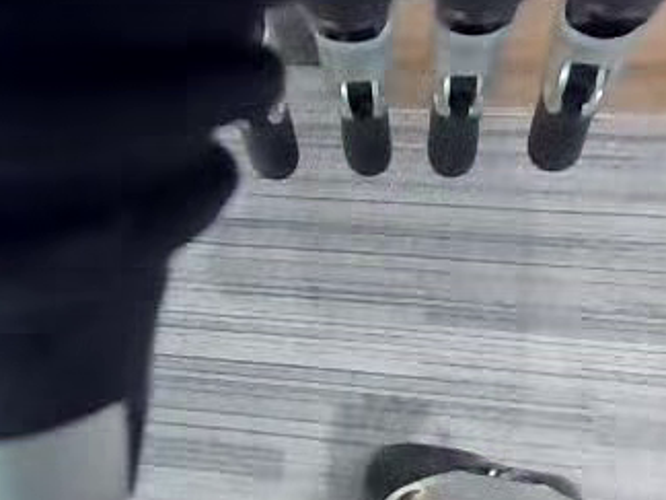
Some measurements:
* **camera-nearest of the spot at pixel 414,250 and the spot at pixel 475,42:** the spot at pixel 475,42
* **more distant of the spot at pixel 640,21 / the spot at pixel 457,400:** the spot at pixel 457,400
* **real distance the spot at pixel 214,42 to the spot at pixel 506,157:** 69.6 centimeters
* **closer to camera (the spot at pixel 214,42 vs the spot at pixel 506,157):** the spot at pixel 214,42
